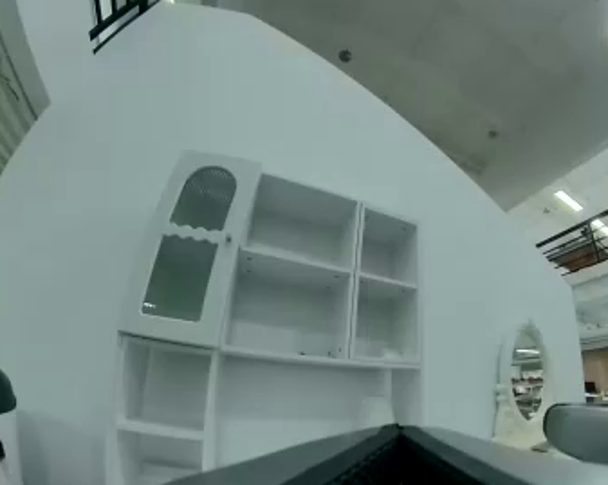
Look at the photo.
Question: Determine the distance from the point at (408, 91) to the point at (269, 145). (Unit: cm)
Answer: 402.9 centimetres or so.

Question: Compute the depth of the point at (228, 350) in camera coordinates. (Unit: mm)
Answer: I'd say 791 millimetres.

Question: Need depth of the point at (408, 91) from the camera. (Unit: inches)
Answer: About 169.3 inches from the camera.

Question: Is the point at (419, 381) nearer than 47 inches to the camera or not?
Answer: Yep

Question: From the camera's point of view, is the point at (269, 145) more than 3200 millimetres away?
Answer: Nope

